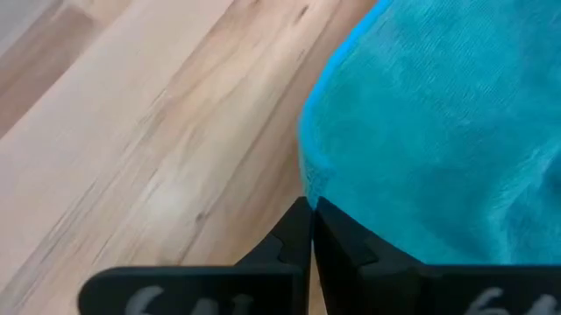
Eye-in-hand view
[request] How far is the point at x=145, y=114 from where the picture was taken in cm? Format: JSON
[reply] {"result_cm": 14.1}
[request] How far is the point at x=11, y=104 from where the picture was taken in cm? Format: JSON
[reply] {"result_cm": 13.1}
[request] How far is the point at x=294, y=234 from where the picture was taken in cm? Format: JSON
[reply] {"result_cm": 7.3}
